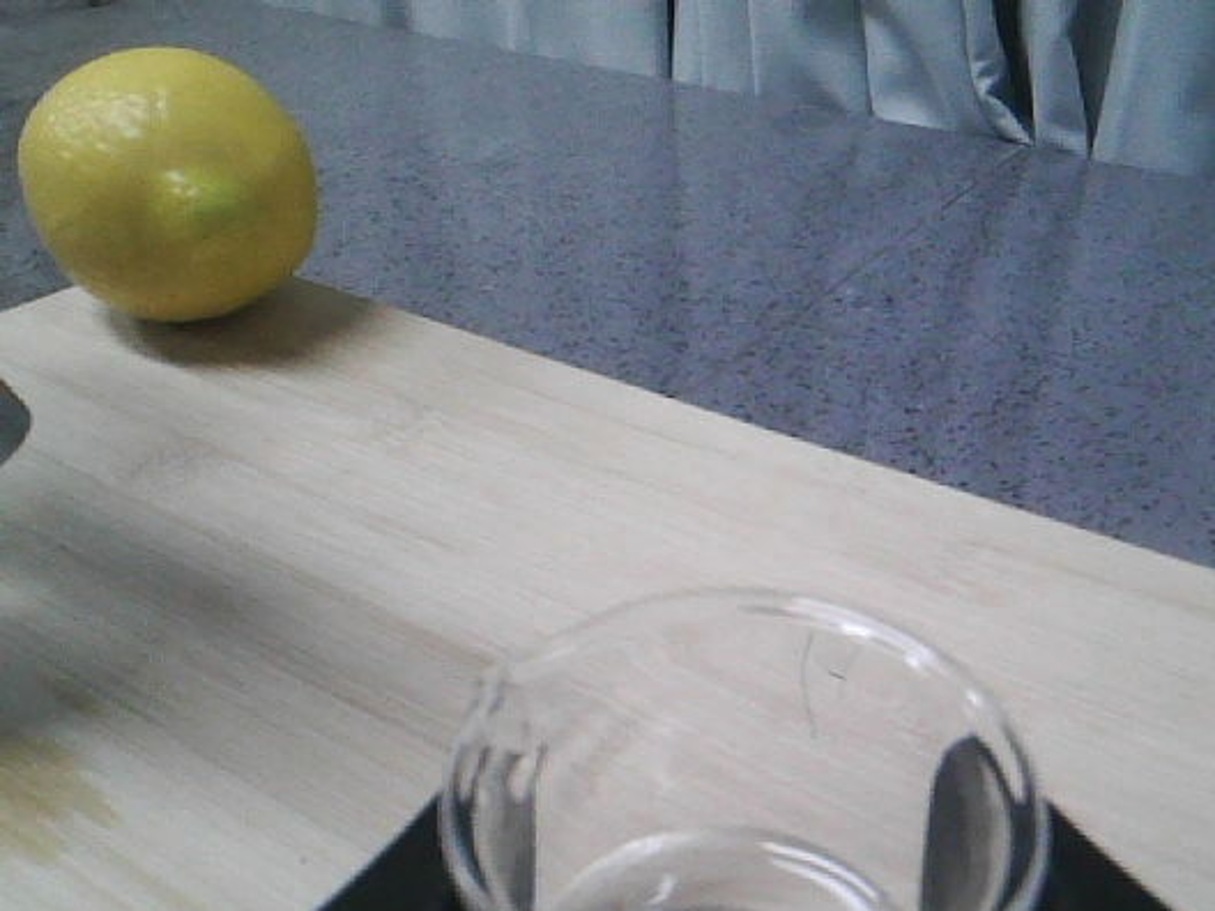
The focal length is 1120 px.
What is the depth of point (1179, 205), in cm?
46.5
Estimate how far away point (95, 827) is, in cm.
15.9
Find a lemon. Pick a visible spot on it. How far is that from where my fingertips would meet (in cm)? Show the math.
Where the fingertips would meet: pixel (751, 833), depth ≈ 11.7 cm
Lemon: pixel (166, 171), depth ≈ 25.1 cm
Forward = object depth - fingertip depth = 25.1 - 11.7 = 13.4 cm
Right of the fingertips ≈ -12.8 cm
Down from the fingertips ≈ -11.1 cm
Total distance = sqrt(forward^2 + right^2 + down^2) = sqrt(13.4^2 + (-12.8)^2 + (-11.1)^2) = 21.6 cm
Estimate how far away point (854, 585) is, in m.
0.214
